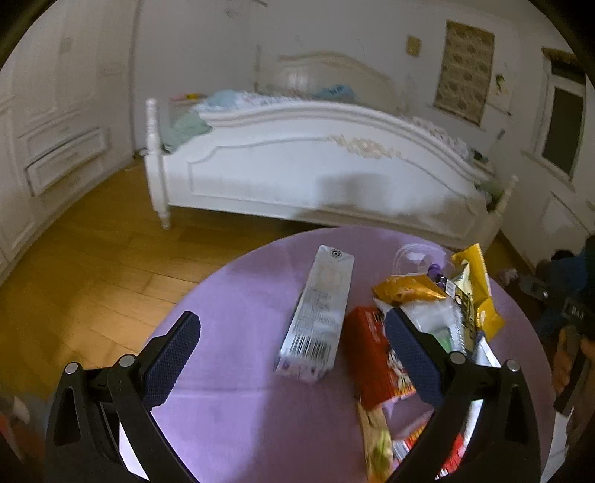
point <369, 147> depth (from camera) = 0.73 metres
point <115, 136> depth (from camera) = 1.36 metres
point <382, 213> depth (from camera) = 0.92 metres
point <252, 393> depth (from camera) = 0.14 metres
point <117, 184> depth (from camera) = 1.37 metres
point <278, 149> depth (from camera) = 0.77 metres
